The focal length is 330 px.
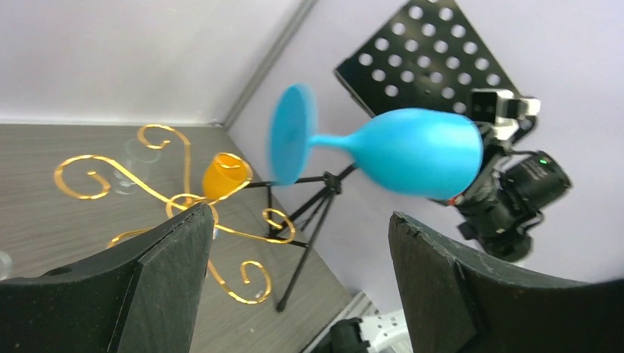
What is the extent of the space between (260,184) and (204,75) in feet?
1.208

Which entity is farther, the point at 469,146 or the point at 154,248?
the point at 469,146

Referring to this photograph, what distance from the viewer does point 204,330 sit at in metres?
0.611

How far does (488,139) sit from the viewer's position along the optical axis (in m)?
0.364

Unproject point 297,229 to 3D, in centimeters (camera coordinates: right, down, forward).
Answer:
(-4.6, 16.3, 101.4)

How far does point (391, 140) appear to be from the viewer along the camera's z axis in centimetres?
26.2

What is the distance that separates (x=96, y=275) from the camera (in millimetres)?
68

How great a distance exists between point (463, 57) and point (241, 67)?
63.6 centimetres

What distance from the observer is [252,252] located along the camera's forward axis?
2.706 ft

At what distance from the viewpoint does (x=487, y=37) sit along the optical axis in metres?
0.751

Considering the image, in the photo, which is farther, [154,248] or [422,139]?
[422,139]

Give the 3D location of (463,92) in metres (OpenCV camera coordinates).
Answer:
(0.320, -0.178, 0.694)

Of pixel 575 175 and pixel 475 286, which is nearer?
pixel 475 286

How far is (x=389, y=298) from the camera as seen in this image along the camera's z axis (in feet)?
3.140

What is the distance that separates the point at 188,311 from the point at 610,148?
2.826ft

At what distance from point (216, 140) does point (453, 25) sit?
74.5cm

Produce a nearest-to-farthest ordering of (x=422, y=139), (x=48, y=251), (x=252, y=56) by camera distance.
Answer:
(x=422, y=139) < (x=48, y=251) < (x=252, y=56)

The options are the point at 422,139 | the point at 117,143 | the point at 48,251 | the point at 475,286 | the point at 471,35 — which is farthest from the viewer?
the point at 117,143

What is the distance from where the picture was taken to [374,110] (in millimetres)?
701

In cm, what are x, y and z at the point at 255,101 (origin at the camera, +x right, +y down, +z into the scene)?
(-19.2, -25.4, 111.0)

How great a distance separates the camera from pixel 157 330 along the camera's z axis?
9.1 cm

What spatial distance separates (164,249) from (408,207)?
854 mm

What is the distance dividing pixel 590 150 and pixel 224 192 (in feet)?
2.577
